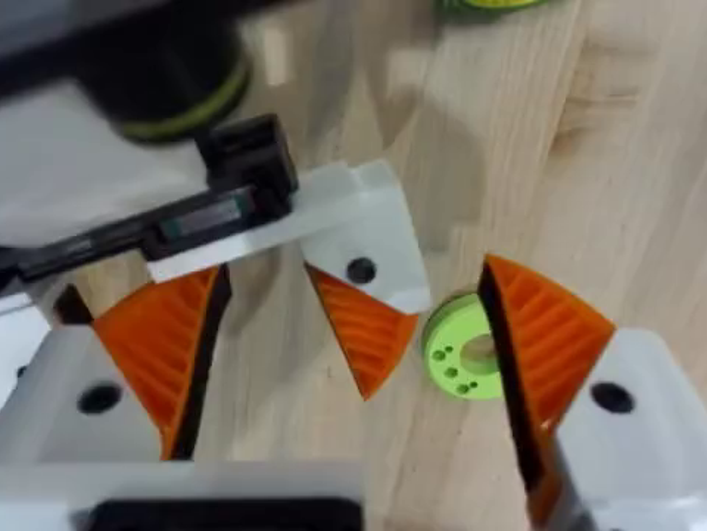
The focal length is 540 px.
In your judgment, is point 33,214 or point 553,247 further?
point 553,247

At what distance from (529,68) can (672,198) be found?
0.141 meters

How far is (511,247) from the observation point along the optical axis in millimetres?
386

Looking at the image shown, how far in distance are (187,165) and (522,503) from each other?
0.482 m

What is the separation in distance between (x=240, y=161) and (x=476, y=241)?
0.824ft

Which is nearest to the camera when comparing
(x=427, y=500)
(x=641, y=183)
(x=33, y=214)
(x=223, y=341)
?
(x=33, y=214)

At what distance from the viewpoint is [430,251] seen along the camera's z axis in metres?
0.385

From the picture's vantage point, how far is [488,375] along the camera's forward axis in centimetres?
41.1

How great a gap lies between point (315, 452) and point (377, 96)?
29.9cm

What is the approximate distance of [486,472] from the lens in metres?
0.484

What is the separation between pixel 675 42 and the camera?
0.331 meters

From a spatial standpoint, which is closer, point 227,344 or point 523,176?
point 523,176

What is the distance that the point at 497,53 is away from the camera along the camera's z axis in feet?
1.079

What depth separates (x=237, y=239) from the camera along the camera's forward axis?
0.545 ft

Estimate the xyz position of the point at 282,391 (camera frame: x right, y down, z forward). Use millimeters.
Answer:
(-58, 102, 434)

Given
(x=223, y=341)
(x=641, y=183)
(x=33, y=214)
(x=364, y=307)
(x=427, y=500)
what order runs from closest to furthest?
(x=33, y=214)
(x=364, y=307)
(x=641, y=183)
(x=223, y=341)
(x=427, y=500)

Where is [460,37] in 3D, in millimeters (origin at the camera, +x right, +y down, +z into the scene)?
(64, -137, 324)

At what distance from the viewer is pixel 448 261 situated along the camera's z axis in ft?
1.279

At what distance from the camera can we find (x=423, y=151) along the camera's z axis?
0.353m

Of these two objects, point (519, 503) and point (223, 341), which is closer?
point (223, 341)

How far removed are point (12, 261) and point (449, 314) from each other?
0.950 ft

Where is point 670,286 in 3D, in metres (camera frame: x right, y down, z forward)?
(0.237, 0.016, 0.407)

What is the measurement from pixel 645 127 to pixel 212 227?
309mm
